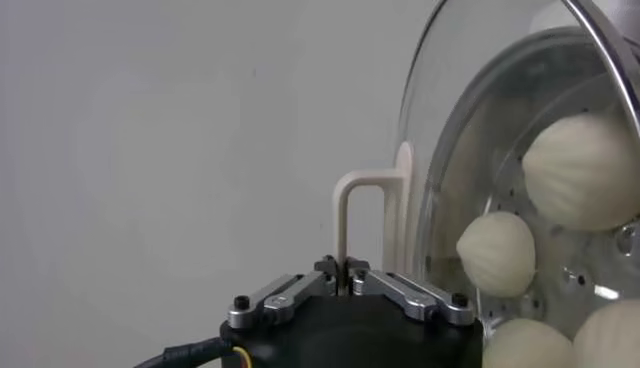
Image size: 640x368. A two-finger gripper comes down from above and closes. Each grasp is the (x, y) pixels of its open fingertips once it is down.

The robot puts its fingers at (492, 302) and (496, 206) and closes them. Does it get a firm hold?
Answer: Yes

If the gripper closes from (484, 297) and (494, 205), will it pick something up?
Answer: Yes

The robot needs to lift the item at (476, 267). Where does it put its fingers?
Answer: [[494, 205], [496, 303]]

